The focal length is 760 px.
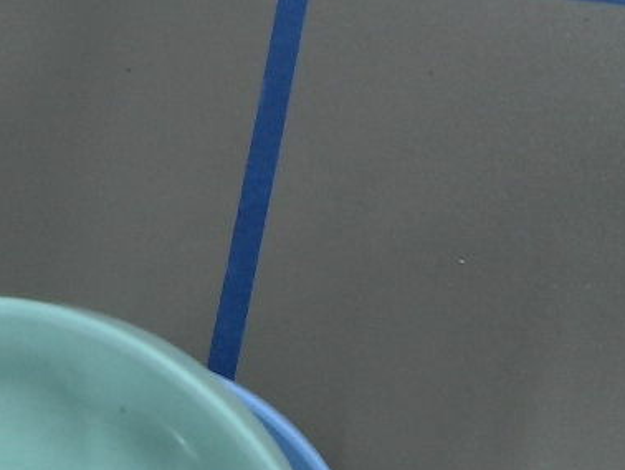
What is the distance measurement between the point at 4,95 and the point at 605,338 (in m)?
0.21

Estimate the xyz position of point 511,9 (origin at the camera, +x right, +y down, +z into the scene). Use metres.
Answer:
(0.063, -0.072, 0.245)

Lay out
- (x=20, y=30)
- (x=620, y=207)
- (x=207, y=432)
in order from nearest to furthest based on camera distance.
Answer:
(x=207, y=432) < (x=620, y=207) < (x=20, y=30)

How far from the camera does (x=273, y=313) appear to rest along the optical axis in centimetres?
25.0

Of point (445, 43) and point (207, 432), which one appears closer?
point (207, 432)

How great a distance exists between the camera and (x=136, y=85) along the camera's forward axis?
10.09 inches

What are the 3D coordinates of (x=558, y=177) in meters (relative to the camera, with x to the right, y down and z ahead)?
(0.076, -0.018, 0.242)

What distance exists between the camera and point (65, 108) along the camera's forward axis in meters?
0.26

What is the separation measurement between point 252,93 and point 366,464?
0.13 meters

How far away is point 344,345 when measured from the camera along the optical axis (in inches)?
9.77

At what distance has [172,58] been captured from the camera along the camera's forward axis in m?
0.26

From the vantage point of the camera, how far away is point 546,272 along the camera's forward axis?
0.795 feet

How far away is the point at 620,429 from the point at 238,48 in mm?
170

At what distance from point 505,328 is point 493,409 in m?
0.03

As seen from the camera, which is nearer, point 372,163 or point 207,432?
point 207,432

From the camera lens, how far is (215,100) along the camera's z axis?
253mm

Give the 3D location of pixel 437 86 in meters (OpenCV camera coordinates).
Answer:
(0.040, -0.048, 0.247)

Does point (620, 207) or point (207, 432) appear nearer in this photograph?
point (207, 432)

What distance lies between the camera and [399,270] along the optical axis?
0.810ft

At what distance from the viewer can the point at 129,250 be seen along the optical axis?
25.5 centimetres

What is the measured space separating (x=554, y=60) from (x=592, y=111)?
0.02 m

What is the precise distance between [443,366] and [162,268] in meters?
0.10

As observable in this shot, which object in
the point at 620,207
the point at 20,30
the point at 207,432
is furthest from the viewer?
the point at 20,30
